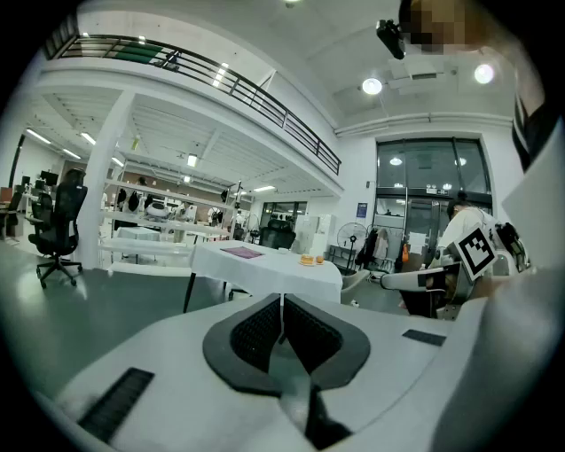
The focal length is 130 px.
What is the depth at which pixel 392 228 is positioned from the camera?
10.826 ft

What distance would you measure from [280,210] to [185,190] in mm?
4502

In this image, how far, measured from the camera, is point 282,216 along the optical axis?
5966 millimetres

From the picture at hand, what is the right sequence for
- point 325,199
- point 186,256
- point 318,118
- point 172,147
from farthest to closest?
1. point 325,199
2. point 318,118
3. point 172,147
4. point 186,256

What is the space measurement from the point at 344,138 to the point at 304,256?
568.1 centimetres

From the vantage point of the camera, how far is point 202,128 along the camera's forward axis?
215.8cm

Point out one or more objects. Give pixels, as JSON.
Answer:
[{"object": "towel", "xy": [242, 253]}]

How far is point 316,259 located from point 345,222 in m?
3.585

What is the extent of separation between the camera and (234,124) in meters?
1.836

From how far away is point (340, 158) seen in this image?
4.678 metres

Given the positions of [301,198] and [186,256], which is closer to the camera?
[186,256]

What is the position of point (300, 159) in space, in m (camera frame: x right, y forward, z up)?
(0.417, 2.934, 1.579)

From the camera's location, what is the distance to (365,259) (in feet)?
11.476

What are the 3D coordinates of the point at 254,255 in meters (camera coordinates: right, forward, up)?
(-0.231, 1.062, -0.243)

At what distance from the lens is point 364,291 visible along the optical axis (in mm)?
2567

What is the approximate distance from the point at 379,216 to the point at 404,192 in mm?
1104

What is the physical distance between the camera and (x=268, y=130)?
2217mm

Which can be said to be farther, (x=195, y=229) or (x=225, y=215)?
(x=225, y=215)
